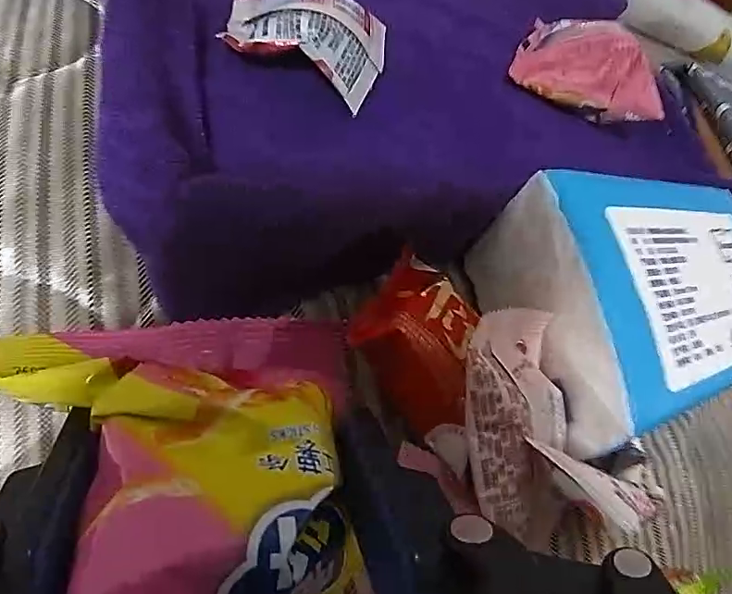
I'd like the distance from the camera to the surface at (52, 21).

0.194 meters.

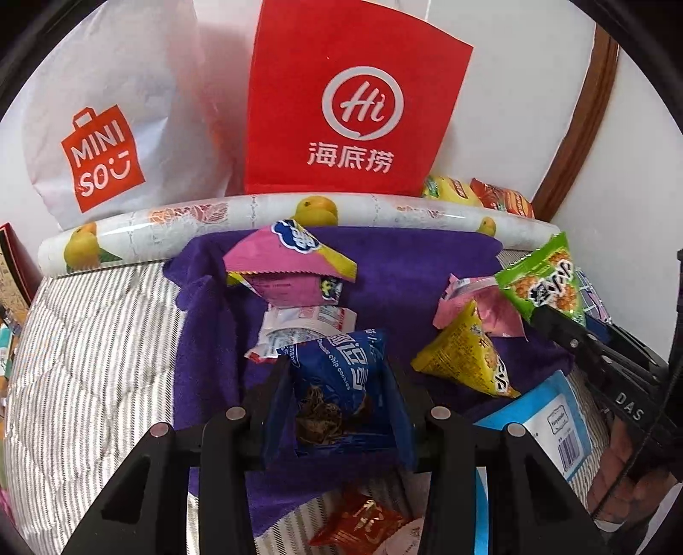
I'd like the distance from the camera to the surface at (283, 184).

0.268 meters.

